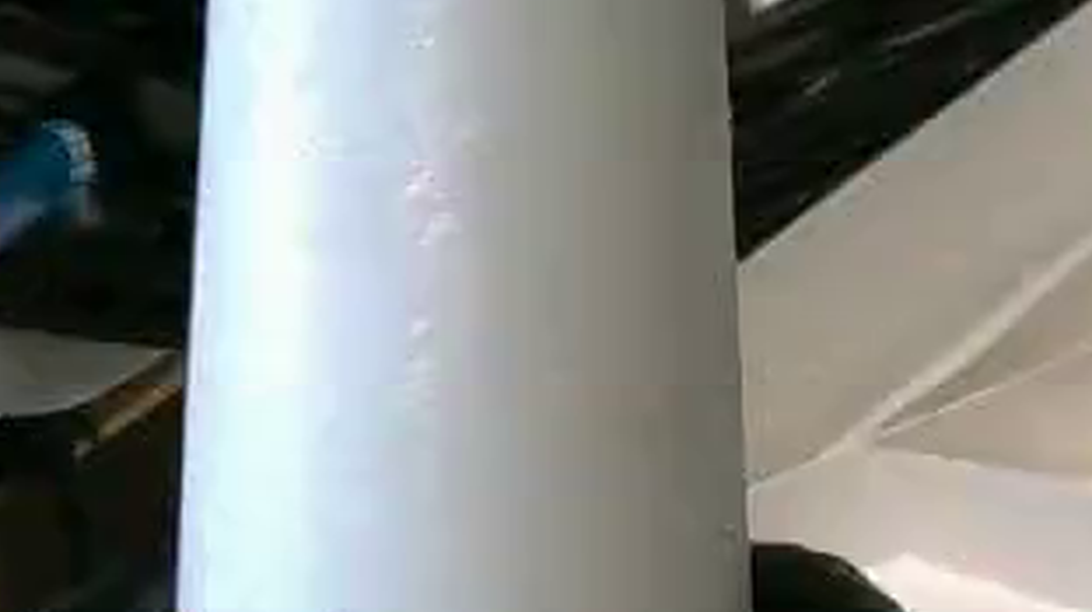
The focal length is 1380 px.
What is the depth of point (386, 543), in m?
0.083
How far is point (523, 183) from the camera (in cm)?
8.8
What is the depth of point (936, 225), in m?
0.458
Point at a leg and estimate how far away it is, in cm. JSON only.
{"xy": [470, 529], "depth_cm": 8.3}
